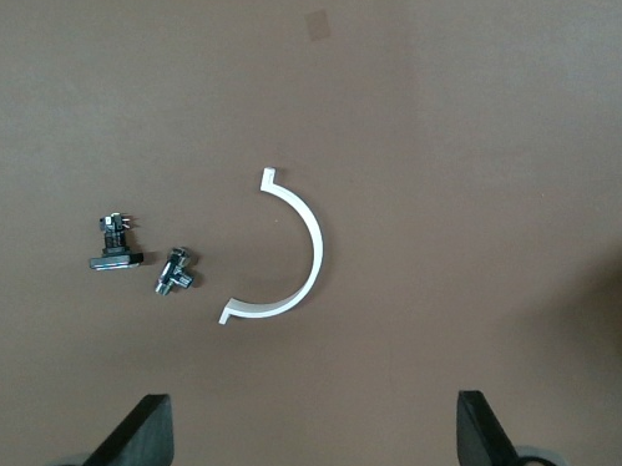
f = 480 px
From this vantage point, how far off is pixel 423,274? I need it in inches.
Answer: Approx. 22 inches.
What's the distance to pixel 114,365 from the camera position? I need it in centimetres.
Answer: Approx. 65 centimetres.
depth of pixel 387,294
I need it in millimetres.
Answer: Approx. 579 millimetres.
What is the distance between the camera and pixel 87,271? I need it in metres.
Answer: Approx. 0.63 metres.
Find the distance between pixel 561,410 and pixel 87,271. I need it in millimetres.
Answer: Approx. 614 millimetres.
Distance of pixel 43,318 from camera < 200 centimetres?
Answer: Yep.
